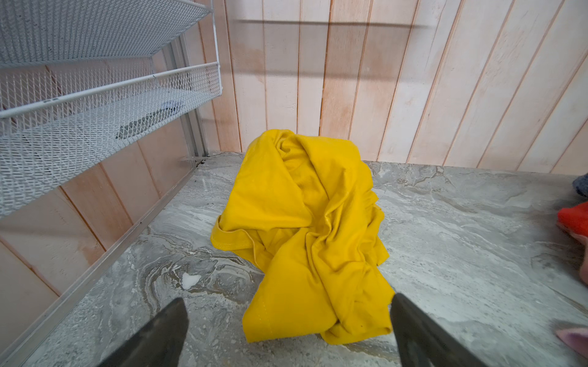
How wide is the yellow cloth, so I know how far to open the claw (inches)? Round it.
8in
